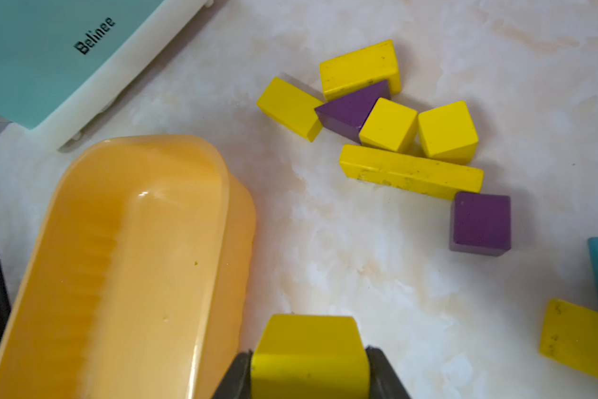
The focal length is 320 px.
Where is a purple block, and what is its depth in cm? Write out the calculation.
Pixel: (481, 212)
Opposite edges: (480, 253), (482, 194)
Span in the image = sqrt((482 - 480)^2 + (253 - 194)^2) = 59 px
Physical span: about 3.2 cm
Distance = focal length * physical span / span in the image = 320 * 3.2 / 59 = 17.4 cm
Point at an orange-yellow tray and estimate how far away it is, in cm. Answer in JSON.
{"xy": [120, 343], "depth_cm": 26.3}
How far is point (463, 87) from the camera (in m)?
0.240
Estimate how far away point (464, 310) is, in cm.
19.8
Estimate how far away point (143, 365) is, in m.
0.250
